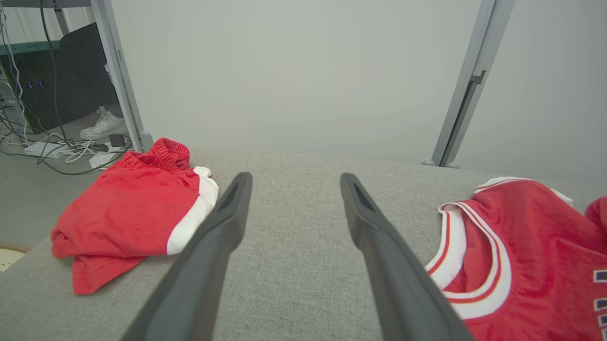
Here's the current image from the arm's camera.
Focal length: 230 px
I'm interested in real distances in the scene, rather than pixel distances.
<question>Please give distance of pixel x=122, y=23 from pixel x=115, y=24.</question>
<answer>2.5 centimetres.</answer>
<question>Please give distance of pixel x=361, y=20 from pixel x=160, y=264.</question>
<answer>63.2 centimetres.</answer>
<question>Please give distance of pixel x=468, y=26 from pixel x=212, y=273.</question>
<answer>71.5 centimetres.</answer>
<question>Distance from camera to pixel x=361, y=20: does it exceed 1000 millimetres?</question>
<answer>No.</answer>
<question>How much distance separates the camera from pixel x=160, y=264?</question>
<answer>21.8 centimetres.</answer>
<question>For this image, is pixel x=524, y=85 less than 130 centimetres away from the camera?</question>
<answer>Yes.</answer>
